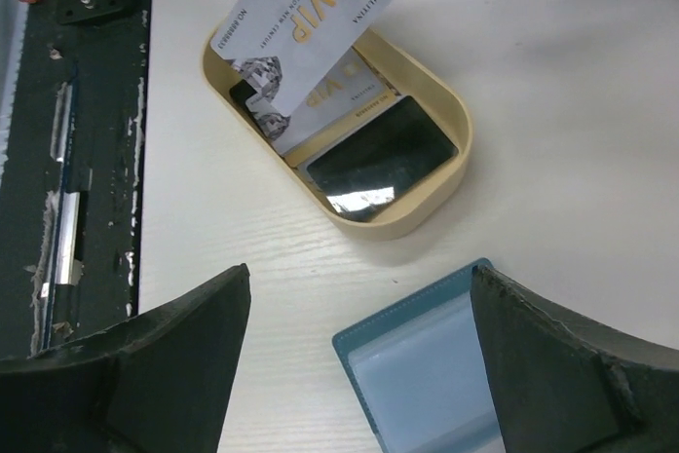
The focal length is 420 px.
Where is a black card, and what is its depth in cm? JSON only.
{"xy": [381, 156], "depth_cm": 27.3}
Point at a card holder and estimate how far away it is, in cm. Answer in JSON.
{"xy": [420, 375], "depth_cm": 22.9}
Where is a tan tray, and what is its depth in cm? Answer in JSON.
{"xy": [410, 216], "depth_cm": 23.5}
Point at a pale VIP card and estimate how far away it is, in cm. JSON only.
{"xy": [298, 34], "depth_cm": 20.7}
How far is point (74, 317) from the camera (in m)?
0.283
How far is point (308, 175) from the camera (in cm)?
27.7
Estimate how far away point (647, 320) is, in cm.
22.8
